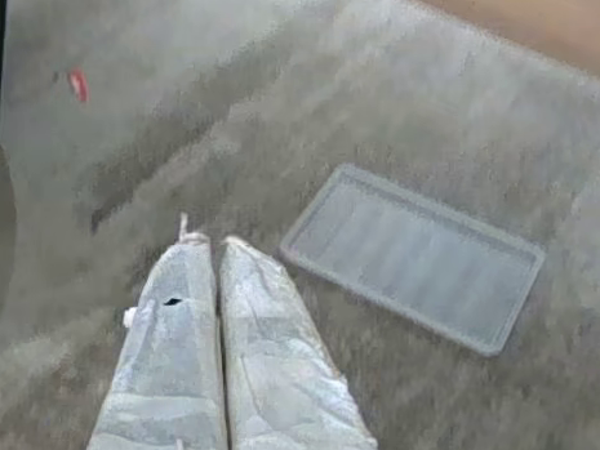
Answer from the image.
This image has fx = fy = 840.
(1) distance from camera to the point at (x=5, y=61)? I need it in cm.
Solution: 117.9 cm
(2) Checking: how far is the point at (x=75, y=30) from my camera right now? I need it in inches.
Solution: 49.7 in
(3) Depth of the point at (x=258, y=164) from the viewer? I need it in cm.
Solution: 111.4 cm
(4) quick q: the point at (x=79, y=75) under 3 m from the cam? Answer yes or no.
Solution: yes
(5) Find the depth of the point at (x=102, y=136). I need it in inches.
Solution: 43.5 in
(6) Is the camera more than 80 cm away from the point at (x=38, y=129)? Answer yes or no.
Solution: yes
